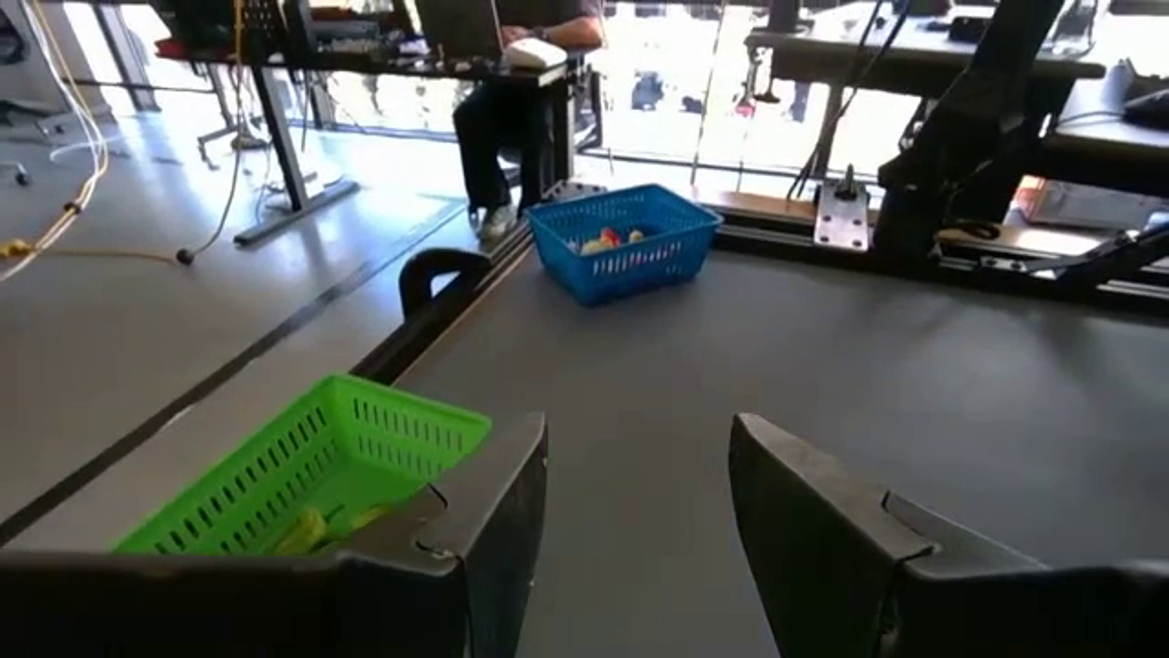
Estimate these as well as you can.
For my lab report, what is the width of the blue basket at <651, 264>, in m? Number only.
0.164

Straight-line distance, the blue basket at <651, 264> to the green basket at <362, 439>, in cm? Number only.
28.2

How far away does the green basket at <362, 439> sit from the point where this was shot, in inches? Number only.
14.0

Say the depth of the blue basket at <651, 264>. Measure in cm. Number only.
52.1

